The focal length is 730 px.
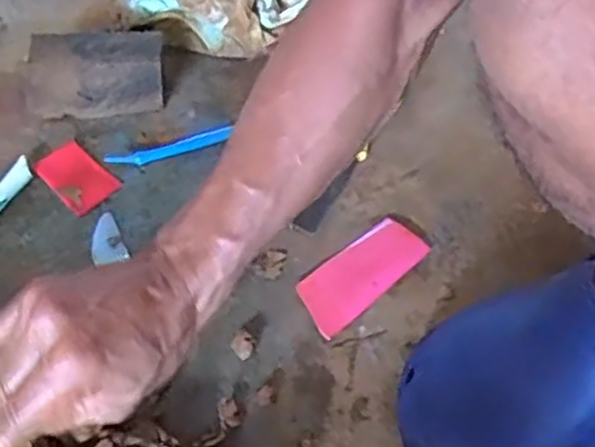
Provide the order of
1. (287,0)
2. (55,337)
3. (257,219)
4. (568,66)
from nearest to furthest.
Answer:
(568,66), (55,337), (257,219), (287,0)

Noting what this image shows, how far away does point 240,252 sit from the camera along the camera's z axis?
16.38 inches

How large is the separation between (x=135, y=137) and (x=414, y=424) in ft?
1.124

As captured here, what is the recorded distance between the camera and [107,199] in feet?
1.972

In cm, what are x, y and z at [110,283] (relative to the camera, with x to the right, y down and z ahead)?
(-10.4, 3.3, 39.5)

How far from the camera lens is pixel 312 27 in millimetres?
424

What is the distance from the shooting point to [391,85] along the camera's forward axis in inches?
17.12

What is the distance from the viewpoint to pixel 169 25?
27.44 inches

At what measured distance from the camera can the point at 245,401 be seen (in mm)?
504

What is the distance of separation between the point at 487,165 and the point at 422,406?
24.3 centimetres

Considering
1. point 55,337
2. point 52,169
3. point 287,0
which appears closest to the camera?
point 55,337

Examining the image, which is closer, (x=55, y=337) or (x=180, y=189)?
(x=55, y=337)

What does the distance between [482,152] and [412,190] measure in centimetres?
7.4

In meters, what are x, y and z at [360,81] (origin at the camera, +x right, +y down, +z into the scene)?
(0.035, -0.081, 0.420)

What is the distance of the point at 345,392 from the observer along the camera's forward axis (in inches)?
20.23

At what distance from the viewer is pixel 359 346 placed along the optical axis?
1.750 ft

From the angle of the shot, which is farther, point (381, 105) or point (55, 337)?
point (381, 105)

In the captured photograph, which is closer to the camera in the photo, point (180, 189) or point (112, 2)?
point (180, 189)

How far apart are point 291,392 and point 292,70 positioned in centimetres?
22.2

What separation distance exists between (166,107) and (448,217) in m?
0.265

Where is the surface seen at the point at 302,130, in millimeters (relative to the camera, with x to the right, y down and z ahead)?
(2, -54, 425)

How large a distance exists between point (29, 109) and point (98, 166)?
0.097m

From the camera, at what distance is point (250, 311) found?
546 millimetres
